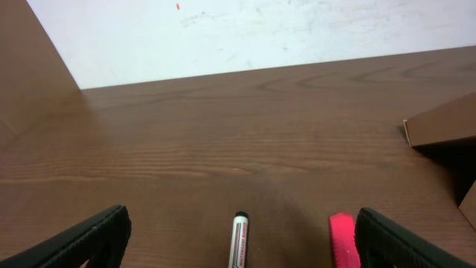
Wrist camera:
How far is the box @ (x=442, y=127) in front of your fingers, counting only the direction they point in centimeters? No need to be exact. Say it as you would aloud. Sixteen centimetres.
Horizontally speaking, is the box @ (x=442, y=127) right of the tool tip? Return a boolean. True
